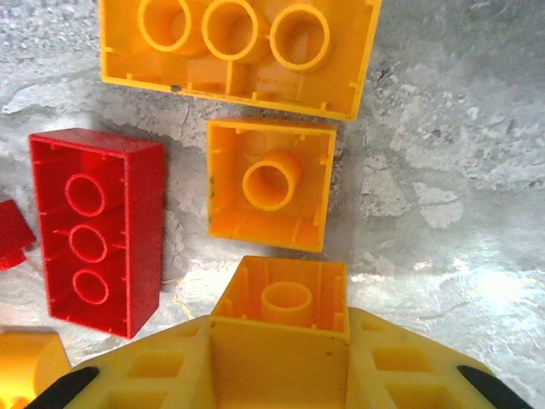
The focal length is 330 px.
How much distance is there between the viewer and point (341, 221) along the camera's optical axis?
107 mm

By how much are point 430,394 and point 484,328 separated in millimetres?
67

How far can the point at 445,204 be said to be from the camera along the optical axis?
99mm

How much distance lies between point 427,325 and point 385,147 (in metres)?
0.064

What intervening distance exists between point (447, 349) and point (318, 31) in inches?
3.17

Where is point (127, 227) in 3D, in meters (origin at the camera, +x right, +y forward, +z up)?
(-0.042, 0.096, -0.006)

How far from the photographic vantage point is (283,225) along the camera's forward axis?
0.097 m

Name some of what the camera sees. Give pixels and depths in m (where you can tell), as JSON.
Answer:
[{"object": "small square orange-yellow brick", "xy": [285, 298], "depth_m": 0.086}, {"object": "red brick", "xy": [97, 230], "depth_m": 0.100}, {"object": "long orange brick", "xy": [238, 50]}]

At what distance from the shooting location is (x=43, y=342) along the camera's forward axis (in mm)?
147

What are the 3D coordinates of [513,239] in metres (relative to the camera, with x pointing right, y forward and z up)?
(0.072, 0.099, -0.010)

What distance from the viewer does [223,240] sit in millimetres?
118

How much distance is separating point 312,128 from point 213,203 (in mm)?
33

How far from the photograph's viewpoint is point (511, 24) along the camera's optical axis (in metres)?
0.082

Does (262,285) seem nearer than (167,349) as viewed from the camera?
No

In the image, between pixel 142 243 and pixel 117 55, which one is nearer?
pixel 117 55

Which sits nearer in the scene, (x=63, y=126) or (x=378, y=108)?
(x=378, y=108)

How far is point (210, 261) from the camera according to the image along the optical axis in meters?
0.122

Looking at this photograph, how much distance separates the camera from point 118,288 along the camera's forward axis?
114 millimetres
